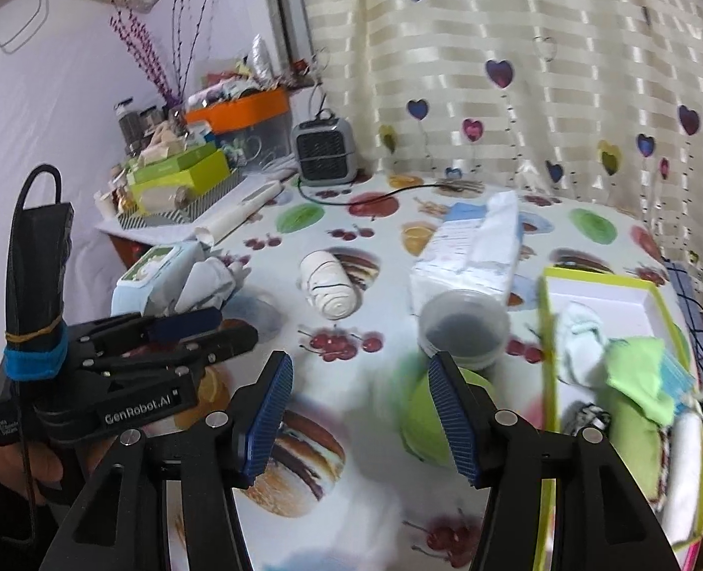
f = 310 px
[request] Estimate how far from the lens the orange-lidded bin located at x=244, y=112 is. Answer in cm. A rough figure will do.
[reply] Approximately 65 cm
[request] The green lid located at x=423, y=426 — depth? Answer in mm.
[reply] Approximately 160 mm
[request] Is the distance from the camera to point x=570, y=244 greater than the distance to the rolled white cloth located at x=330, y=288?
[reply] Yes
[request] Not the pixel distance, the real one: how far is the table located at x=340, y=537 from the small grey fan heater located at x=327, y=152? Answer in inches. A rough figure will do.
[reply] Approximately 23 in
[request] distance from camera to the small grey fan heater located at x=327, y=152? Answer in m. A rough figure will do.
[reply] Approximately 0.55 m
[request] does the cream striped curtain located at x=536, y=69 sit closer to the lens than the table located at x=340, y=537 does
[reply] No
